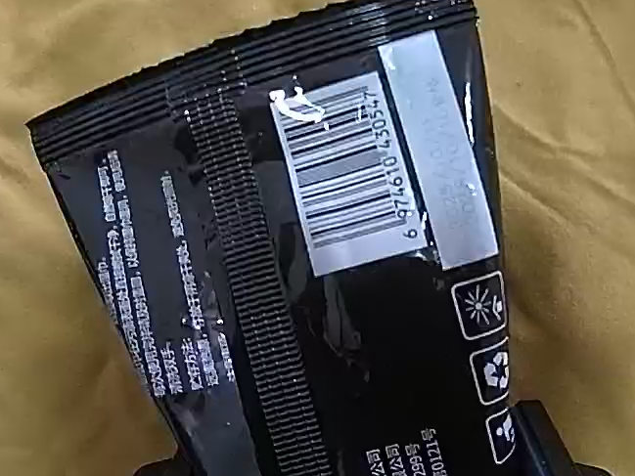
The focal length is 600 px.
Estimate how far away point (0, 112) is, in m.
0.142
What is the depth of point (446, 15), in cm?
8.2
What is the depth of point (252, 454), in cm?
9.3
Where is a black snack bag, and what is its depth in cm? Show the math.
Position in the image: (298, 279)
Endpoints: (126, 345), (504, 278)
Size in the image = √((504 − 126)² + (345 − 278)²) = 384 px
True size ≈ 6.1 cm
Distance = focal length × true size / size in the image = 600 × 6.1 / 384 = 9.5 cm
